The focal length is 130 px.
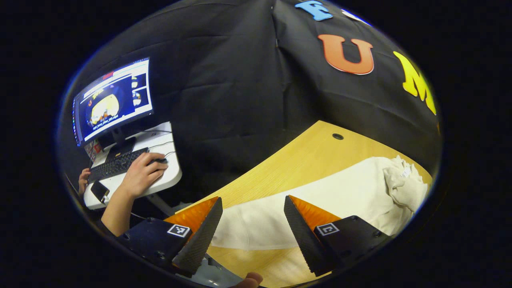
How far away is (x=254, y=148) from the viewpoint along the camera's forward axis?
824 mm

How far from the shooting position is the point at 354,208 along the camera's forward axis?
0.589 ft

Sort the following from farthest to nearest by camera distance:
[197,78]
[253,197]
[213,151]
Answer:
[213,151]
[197,78]
[253,197]

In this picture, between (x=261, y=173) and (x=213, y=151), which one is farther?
(x=213, y=151)

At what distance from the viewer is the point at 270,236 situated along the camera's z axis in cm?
16.2

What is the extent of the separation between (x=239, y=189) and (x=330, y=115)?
0.61 meters

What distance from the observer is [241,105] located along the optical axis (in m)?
0.67

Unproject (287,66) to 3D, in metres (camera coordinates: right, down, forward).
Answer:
(0.185, -0.531, 0.584)

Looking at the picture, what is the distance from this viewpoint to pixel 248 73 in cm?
58.4

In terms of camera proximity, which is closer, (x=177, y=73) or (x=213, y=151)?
(x=177, y=73)

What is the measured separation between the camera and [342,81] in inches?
17.07

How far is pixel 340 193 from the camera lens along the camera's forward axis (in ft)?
0.73

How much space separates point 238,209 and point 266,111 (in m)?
0.64

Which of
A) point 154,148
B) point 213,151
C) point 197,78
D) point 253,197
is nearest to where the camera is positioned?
point 253,197

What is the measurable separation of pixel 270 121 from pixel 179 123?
542 mm

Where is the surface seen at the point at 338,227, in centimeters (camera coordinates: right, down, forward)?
(5.9, 6.5, 5.9)

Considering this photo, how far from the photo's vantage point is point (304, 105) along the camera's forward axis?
2.186ft

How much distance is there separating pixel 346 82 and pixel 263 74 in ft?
1.47

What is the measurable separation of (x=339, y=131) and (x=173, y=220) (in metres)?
0.68

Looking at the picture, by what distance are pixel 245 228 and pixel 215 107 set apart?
0.65 metres

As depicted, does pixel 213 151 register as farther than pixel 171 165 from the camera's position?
Yes

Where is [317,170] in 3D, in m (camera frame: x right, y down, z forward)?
(0.164, 0.070, 0.305)

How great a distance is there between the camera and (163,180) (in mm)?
255
